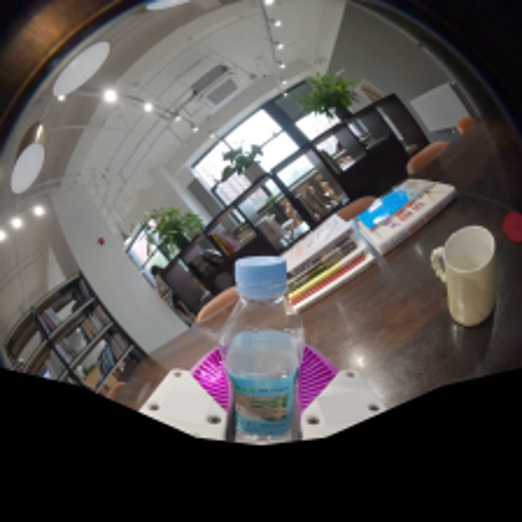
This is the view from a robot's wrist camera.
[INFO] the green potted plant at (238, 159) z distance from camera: 65.7 in
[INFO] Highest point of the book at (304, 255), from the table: 3.1 in
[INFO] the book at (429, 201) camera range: 13.6 in
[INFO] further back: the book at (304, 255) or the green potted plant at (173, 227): the green potted plant
